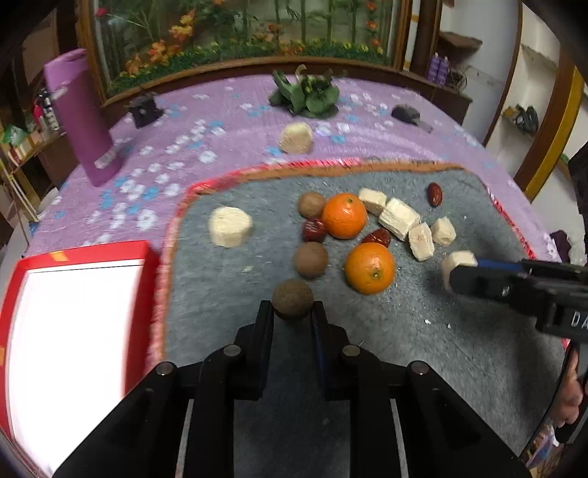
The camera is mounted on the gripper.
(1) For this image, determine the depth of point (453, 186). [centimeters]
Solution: 22.3
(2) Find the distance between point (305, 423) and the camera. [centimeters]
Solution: 9.8
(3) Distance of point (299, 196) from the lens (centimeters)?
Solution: 19.6
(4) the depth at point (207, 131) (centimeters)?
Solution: 29.6
